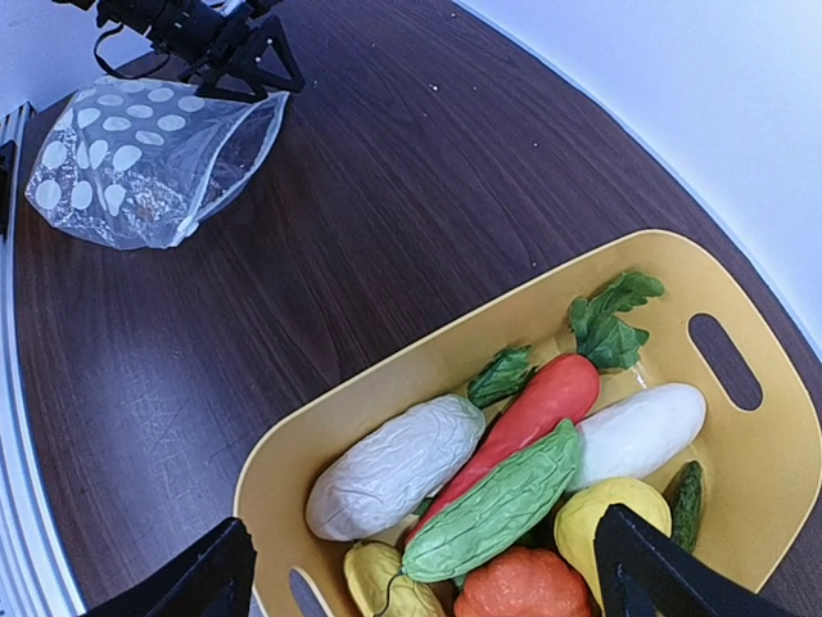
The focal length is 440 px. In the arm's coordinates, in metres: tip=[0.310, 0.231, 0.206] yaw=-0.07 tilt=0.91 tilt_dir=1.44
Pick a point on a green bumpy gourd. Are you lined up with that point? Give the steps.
Green bumpy gourd: pixel (520, 491)
Going straight down, the gripper lands at: (404, 530)
Gap right in the image ≈ 0.061 m
Gap up in the image ≈ 0.018 m
Image right, in the arm's axes = (cos(yaw), sin(yaw)) = (cos(-0.07), sin(-0.07)) = (0.998, -0.070)
Image up, in the arm's axes = (-sin(yaw), cos(yaw)) = (0.070, 0.998)
Move = gap right × image right + gap up × image up = 0.061 × (0.998, -0.070) + 0.018 × (0.070, 0.998) = (0.062, 0.014) m
Target = tip + move = (0.310, 0.231) + (0.062, 0.014) = (0.372, 0.245) m
Length of the move = √(0.062² + 0.014²) = 0.064 m
Lined up (within 0.02 m)? 0.064 ≥ 0.02, so no
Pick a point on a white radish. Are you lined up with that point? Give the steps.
White radish: pixel (637, 433)
Going straight down, the gripper lands at: (404, 530)
Gap right in the image ≈ 0.144 m
Gap up in the image ≈ 0.047 m
Image right, in the arm's axes = (cos(yaw), sin(yaw)) = (cos(-0.07), sin(-0.07)) = (0.998, -0.070)
Image up, in the arm's axes = (-sin(yaw), cos(yaw)) = (0.070, 0.998)
Move = gap right × image right + gap up × image up = 0.144 × (0.998, -0.070) + 0.047 × (0.070, 0.998) = (0.147, 0.037) m
Target = tip + move = (0.310, 0.231) + (0.147, 0.037) = (0.457, 0.268) m
Length of the move = √(0.147² + 0.037²) = 0.152 m
Lined up (within 0.02 m)? 0.152 ≥ 0.02, so no
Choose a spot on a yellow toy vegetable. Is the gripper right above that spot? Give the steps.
Yellow toy vegetable: pixel (578, 519)
Going straight down, the gripper lands at: (404, 530)
Gap right in the image ≈ 0.091 m
Gap up in the image ≈ -0.001 m
Image right, in the arm's axes = (cos(yaw), sin(yaw)) = (cos(-0.07), sin(-0.07)) = (0.998, -0.070)
Image up, in the arm's axes = (-sin(yaw), cos(yaw)) = (0.070, 0.998)
Move = gap right × image right + gap up × image up = 0.091 × (0.998, -0.070) + (-0.001) × (0.070, 0.998) = (0.091, -0.007) m
Target = tip + move = (0.310, 0.231) + (0.091, -0.007) = (0.401, 0.224) m
Length of the move = √(0.091² + (-0.007)²) = 0.091 m
Lined up (within 0.02 m)? 0.091 ≥ 0.02, so no
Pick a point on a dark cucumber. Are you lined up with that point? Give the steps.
Dark cucumber: pixel (683, 491)
Going straight down, the gripper lands at: (404, 530)
Gap right in the image ≈ 0.198 m
Gap up in the image ≈ 0.006 m
Image right, in the arm's axes = (cos(yaw), sin(yaw)) = (cos(-0.07), sin(-0.07)) = (0.998, -0.070)
Image up, in the arm's axes = (-sin(yaw), cos(yaw)) = (0.070, 0.998)
Move = gap right × image right + gap up × image up = 0.198 × (0.998, -0.070) + 0.006 × (0.070, 0.998) = (0.198, -0.008) m
Target = tip + move = (0.310, 0.231) + (0.198, -0.008) = (0.508, 0.223) m
Length of the move = √(0.198² + (-0.008)²) = 0.198 m
Lined up (within 0.02 m)? 0.198 ≥ 0.02, so no
